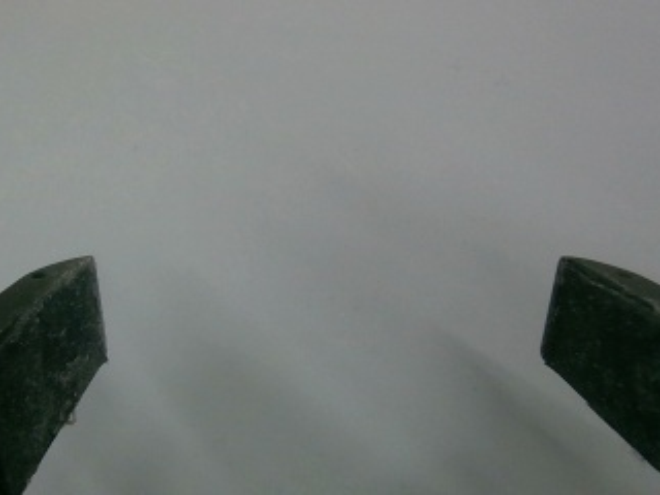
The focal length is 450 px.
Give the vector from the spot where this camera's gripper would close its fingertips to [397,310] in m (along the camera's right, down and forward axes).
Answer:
(0.021, 0.011, 0.014)

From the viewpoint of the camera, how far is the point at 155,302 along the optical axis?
0.13m

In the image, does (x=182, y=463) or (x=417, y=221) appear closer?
(x=182, y=463)

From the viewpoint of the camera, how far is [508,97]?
0.18m

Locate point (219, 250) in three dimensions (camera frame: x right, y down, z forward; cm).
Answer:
(-3.4, 0.1, 13.6)

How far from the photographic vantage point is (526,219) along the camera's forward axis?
14.5 centimetres

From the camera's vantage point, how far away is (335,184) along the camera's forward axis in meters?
0.15

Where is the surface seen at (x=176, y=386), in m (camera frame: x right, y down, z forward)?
(-0.040, 0.036, 0.114)

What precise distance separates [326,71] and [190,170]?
0.236 feet

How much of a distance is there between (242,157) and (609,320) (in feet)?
0.39

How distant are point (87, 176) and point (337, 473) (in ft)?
0.41

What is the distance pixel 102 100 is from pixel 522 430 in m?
0.18

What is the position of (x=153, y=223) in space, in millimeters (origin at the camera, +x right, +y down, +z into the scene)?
(-57, -8, 140)

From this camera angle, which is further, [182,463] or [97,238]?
[97,238]

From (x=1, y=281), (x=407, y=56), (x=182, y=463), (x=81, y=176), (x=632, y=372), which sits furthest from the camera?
(x=407, y=56)

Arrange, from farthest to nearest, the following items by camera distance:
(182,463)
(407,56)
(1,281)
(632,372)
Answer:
(407,56)
(1,281)
(182,463)
(632,372)

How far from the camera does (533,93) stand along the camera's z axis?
6.97 inches

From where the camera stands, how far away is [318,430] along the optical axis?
0.11 metres

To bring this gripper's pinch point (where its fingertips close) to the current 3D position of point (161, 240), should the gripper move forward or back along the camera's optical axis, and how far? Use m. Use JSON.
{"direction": "forward", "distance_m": 0.024}

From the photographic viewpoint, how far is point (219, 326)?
4.84 inches

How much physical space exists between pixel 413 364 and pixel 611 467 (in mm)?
48

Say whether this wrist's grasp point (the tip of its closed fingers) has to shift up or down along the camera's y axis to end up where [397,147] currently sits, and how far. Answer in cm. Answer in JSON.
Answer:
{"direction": "up", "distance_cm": 4.2}

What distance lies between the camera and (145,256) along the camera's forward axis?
134 mm

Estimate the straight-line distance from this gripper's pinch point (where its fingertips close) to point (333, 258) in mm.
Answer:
23

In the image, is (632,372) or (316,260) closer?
(632,372)

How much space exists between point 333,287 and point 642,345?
74mm

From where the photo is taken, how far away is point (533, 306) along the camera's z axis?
129mm
